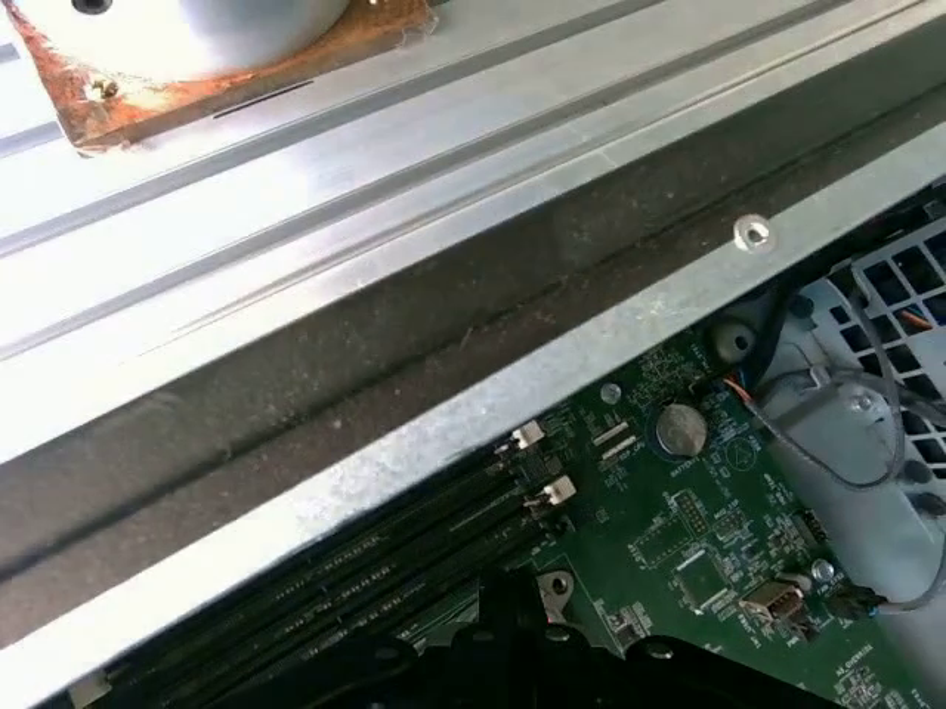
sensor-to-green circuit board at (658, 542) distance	21 cm
